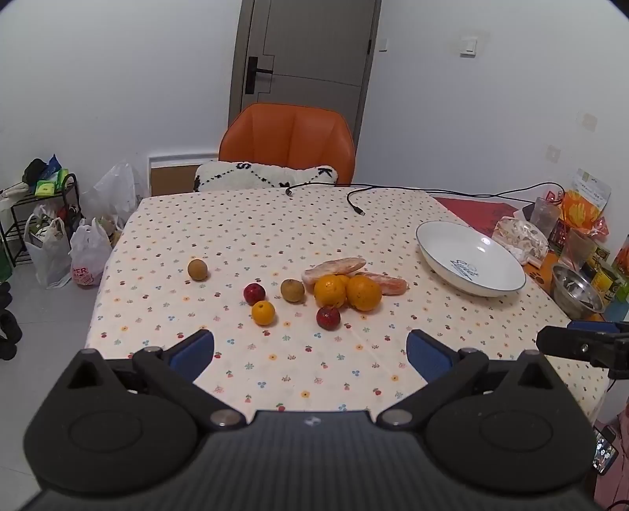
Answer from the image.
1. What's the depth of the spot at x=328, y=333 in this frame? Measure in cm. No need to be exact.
Looks like 30 centimeters.
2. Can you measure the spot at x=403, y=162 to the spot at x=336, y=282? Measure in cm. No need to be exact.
They're about 139 centimeters apart.
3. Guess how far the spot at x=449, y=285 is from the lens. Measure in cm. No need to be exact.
Its depth is about 41 centimeters.
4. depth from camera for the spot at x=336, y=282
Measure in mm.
About 321 millimeters.
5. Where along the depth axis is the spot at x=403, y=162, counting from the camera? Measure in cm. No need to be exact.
Looks like 150 centimeters.
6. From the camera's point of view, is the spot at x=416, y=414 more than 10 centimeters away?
no
